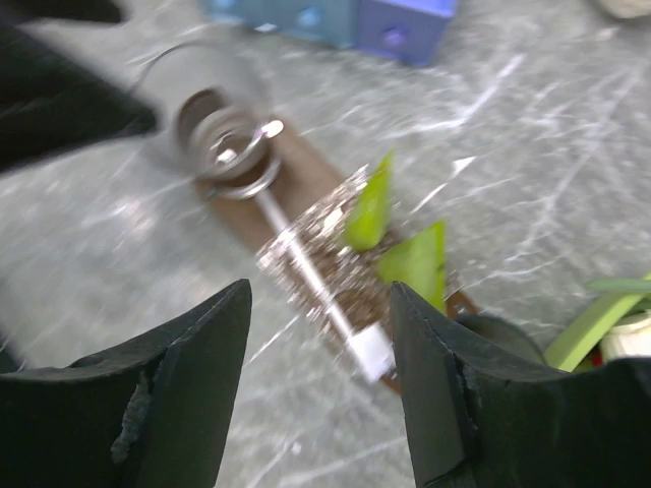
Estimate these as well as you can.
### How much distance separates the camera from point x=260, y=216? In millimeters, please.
Roughly 343 mm.

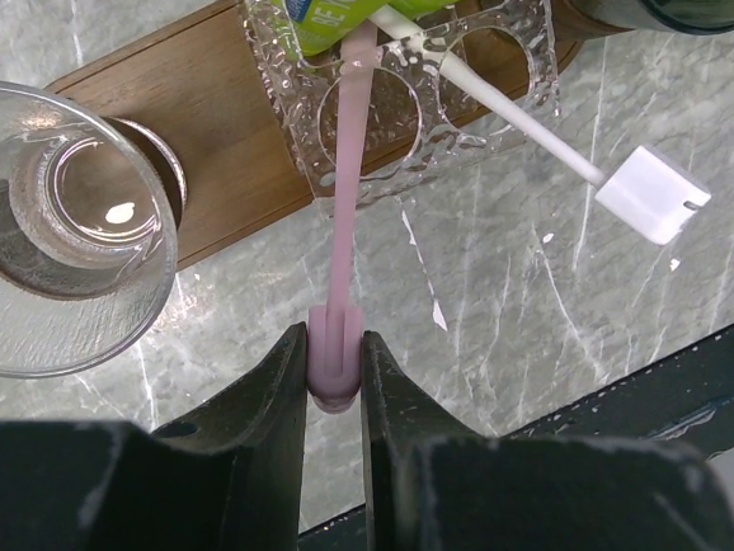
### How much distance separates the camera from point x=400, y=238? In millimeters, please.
Roughly 303 mm.

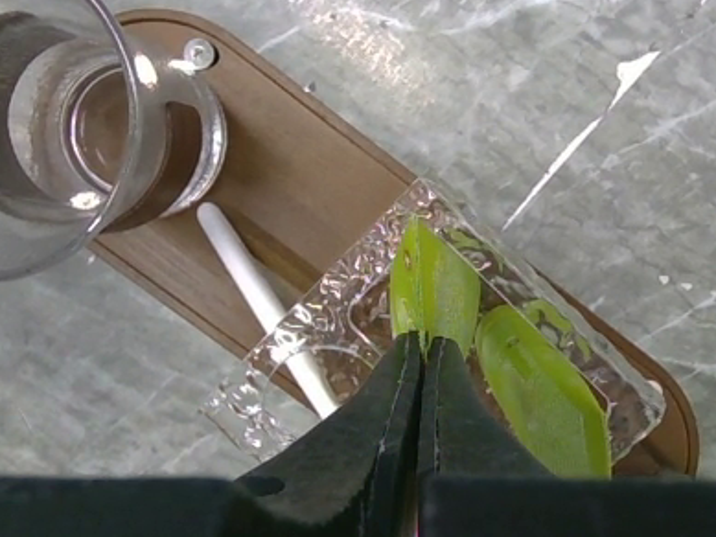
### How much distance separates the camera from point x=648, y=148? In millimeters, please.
Roughly 298 mm.

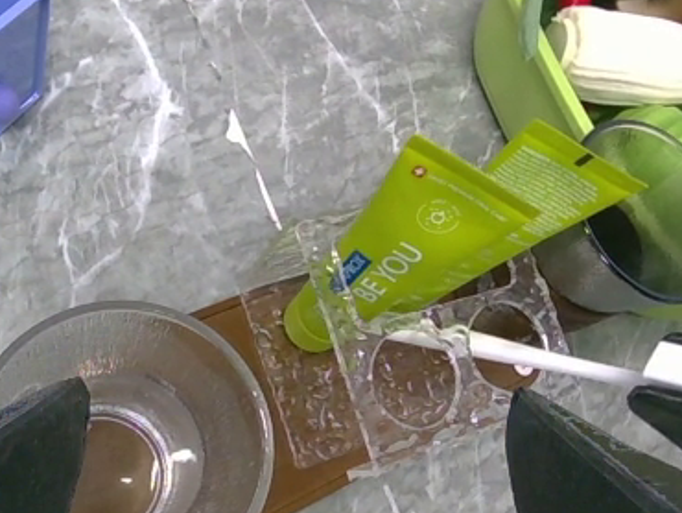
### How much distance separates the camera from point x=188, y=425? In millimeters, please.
Roughly 249 mm.

